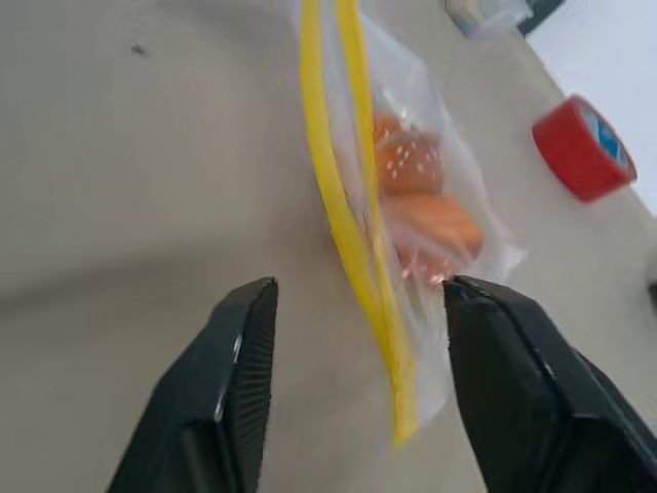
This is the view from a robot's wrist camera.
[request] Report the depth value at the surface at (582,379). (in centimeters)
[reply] It's 6.0 centimeters away.
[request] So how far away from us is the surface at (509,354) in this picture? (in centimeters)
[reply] I'd say 6.5 centimeters.
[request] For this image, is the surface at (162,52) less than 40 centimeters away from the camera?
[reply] Yes.
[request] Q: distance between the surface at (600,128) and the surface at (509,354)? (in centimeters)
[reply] 48.8 centimeters
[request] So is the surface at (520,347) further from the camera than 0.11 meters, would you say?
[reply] No.
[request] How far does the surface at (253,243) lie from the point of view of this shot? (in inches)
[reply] About 6.6 inches.
